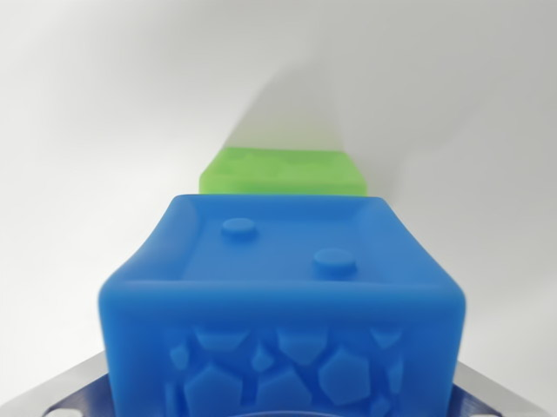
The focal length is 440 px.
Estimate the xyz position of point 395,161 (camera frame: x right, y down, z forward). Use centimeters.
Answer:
(4.7, -2.1, 18.8)

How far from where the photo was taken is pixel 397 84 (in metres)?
0.179

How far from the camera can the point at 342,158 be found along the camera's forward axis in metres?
0.179

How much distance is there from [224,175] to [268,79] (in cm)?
5.6

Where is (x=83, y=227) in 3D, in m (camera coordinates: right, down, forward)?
(-0.090, 0.008, 0.197)

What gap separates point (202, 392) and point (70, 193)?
0.149m

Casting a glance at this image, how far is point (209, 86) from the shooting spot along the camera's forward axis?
0.586ft

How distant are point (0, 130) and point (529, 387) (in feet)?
0.897

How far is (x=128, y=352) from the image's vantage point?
2.76 inches

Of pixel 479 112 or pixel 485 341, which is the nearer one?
pixel 479 112

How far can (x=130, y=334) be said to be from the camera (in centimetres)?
6.9

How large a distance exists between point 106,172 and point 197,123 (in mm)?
45

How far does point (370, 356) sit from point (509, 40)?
15.5cm

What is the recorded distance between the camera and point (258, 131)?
0.604 feet

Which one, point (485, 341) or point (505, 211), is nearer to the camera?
point (505, 211)

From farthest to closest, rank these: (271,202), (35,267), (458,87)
(35,267)
(458,87)
(271,202)

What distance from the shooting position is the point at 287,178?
0.470 feet

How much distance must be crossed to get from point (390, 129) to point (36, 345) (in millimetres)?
194

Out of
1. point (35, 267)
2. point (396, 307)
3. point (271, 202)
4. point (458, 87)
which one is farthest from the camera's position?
point (35, 267)

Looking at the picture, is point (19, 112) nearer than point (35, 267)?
Yes

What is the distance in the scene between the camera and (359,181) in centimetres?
14.2

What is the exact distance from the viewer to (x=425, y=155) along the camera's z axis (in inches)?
7.38

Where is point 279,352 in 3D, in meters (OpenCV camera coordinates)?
(-0.001, 0.023, 0.070)
